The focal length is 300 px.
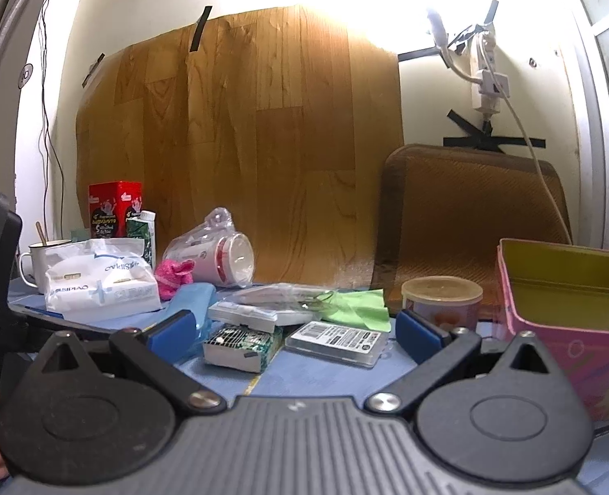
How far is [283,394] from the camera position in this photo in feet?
0.687

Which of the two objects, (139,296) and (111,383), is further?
(139,296)

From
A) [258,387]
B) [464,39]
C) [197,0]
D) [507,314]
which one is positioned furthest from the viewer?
[197,0]

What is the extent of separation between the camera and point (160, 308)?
366 mm

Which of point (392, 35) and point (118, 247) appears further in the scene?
point (392, 35)

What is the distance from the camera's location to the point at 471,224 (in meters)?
0.446

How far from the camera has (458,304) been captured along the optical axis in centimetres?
24.3

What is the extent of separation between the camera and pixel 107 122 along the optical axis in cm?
56.8

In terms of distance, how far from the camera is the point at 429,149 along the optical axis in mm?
476

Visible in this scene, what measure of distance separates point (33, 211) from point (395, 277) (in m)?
0.909

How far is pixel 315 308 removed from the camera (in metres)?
0.331

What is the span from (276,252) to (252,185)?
13.3 centimetres

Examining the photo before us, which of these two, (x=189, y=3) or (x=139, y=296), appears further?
(x=189, y=3)

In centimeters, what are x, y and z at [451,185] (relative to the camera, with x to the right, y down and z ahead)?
(24.4, -10.2, 45.7)

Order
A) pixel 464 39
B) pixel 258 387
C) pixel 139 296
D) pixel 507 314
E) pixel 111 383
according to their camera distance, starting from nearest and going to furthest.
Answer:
pixel 111 383, pixel 507 314, pixel 258 387, pixel 139 296, pixel 464 39

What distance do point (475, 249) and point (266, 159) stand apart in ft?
1.313

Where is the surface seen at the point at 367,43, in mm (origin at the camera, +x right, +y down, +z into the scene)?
(119, -373, 463)

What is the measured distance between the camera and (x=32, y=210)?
583 millimetres

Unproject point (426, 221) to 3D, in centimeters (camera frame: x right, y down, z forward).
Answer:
(20.0, -4.1, 47.2)

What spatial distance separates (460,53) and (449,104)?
113 mm

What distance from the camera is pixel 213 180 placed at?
0.568 metres

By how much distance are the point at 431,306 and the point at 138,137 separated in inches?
25.45

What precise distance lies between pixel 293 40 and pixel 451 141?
0.349 metres
